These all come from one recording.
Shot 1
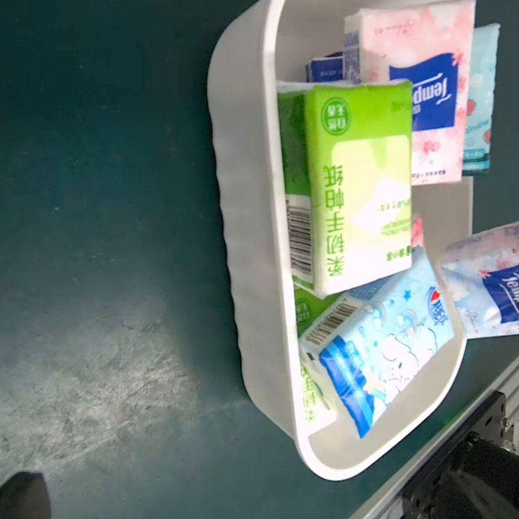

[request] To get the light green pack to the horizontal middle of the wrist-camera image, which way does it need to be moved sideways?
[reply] left
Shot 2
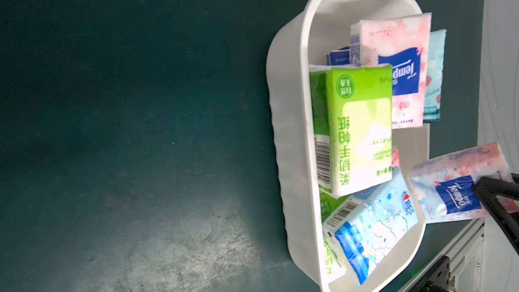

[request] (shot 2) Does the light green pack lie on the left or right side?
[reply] right
